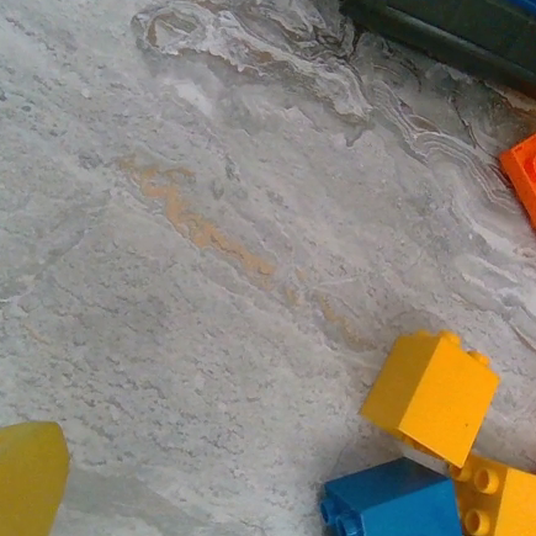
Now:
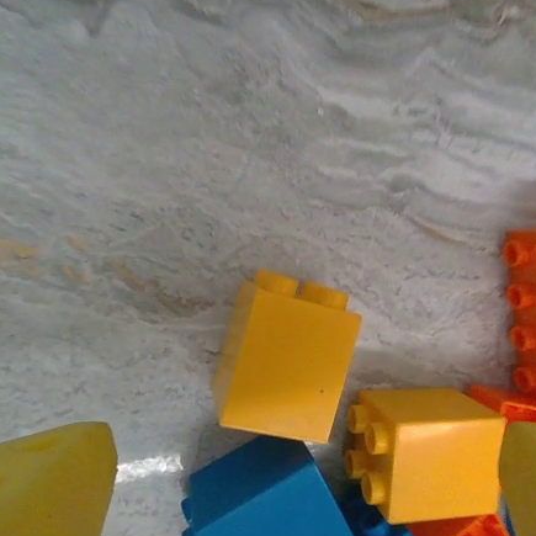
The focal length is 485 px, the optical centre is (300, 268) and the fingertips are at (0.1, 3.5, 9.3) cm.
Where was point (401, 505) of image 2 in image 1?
out of view
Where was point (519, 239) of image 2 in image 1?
out of view
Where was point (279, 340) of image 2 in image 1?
[448, 377]
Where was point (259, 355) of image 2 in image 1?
[433, 383]
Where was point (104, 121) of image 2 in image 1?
[340, 199]
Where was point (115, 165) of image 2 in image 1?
[339, 230]
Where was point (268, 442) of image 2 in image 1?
[408, 463]
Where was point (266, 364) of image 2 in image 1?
[436, 392]
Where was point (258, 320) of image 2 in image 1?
[438, 357]
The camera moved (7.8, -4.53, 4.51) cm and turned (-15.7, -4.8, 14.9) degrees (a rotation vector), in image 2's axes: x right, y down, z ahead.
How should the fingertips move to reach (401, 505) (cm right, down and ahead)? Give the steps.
In image 1: out of view, so can't triangulate
Estimated depth ≈ 14.5 cm
Right of the camera = (x - centre x) · depth / focal length = (401 - 300) · 14.5 / 485 = 3.0 cm
Down from the camera = (y - centre y) · depth / focal length = (505 - 268) · 14.5 / 485 = 7.1 cm
Offset = (right, down, depth) - fingertips = (3.0, 7.1, 14.5) - (0.1, 3.5, 9.3) = (2.9, 3.6, 5.2) cm
Would closing now pinch that exact spot? no
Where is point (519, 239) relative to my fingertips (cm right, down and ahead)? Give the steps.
In image 1: out of view, so can't triangulate
Estimated depth ≈ 17.5 cm
Right of the camera = (x - centre x) · depth / focal length = (519 - 300) · 17.5 / 485 = 7.9 cm
Down from the camera = (y - centre y) · depth / focal length = (239 - 268) · 17.5 / 485 = -1.0 cm
Offset = (right, down, depth) - fingertips = (7.9, -1.0, 17.5) - (0.1, 3.5, 9.3) = (7.8, -4.5, 8.2) cm
Would closing now pinch that exact spot? no
